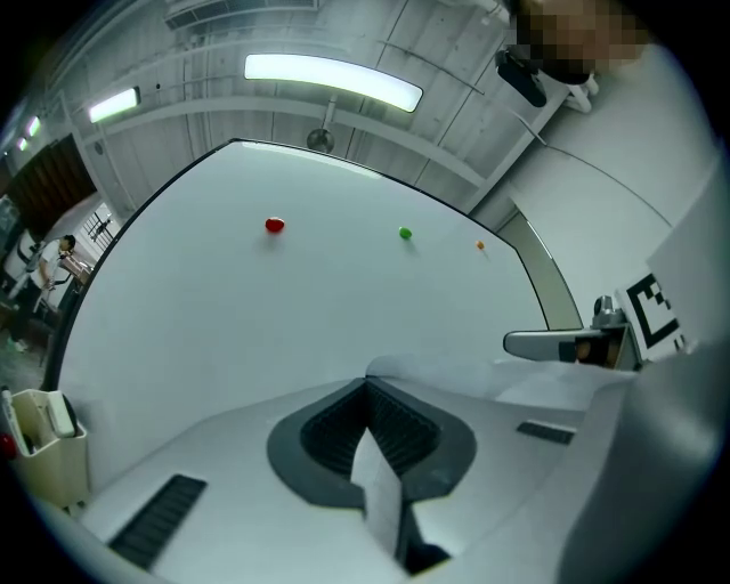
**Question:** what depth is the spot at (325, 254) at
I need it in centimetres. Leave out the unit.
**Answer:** 26.7

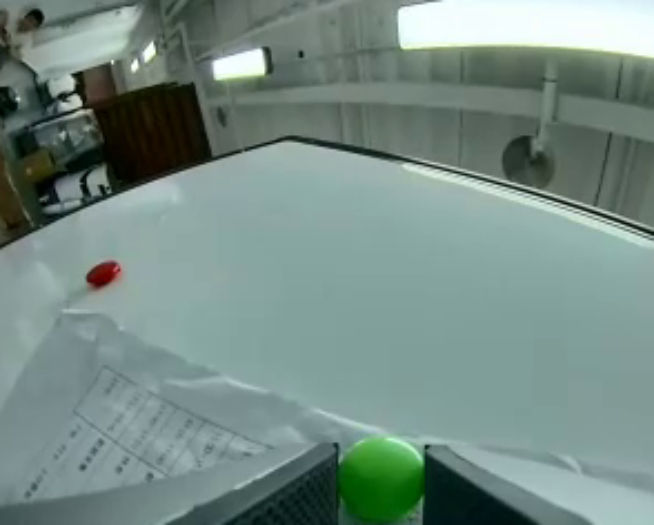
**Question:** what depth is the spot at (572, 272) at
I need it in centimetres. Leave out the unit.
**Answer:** 18.1

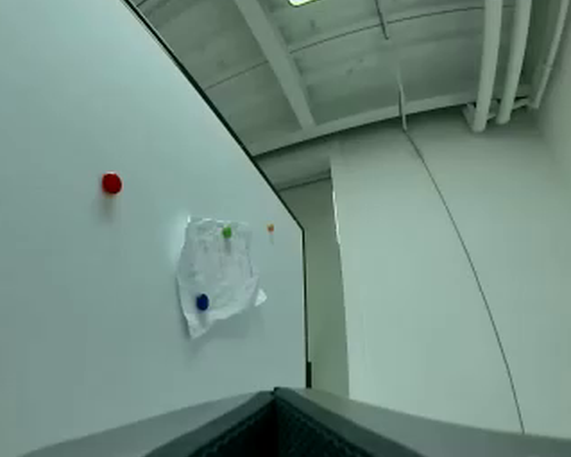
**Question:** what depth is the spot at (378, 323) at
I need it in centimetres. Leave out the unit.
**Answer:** 144.4

